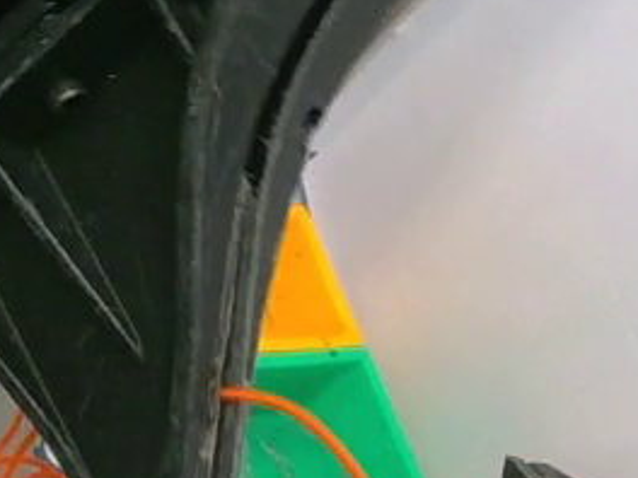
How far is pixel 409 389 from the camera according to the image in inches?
31.17

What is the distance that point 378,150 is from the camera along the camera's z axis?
884 mm

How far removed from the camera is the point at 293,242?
0.787 metres

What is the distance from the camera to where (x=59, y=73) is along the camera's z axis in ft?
0.572

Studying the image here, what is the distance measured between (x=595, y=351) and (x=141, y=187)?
1.751ft

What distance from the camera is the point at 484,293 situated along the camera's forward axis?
0.751 m

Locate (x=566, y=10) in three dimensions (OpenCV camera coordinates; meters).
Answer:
(0.166, -0.153, 0.751)

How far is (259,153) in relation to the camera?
0.600 ft

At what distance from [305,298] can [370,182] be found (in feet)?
0.504

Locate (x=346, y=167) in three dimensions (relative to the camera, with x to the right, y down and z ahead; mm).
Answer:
(21, -59, 911)

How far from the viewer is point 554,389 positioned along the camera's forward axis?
68.2cm

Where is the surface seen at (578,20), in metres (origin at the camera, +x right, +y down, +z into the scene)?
(0.171, -0.144, 0.739)

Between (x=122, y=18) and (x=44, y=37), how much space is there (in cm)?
1.3

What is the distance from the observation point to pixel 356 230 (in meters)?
0.885

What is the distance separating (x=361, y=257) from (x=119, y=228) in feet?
2.290

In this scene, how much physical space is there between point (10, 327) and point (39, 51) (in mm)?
48

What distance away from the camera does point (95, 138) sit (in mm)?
180
